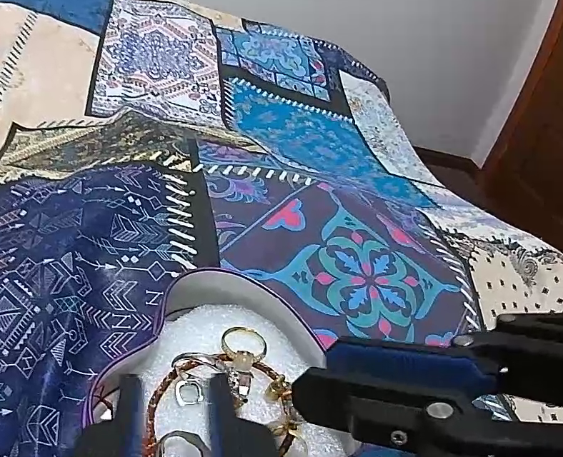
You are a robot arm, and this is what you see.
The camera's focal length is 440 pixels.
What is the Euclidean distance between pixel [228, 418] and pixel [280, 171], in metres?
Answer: Approximately 0.232 metres.
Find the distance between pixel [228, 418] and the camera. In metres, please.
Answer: Around 0.095 metres.
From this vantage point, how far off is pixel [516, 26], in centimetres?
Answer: Maybe 173.8 centimetres.
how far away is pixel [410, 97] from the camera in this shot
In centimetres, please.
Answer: Roughly 183.0 centimetres.
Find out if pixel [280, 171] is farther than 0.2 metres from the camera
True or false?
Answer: true
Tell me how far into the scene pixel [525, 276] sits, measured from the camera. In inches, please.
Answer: I'd estimate 14.6 inches.
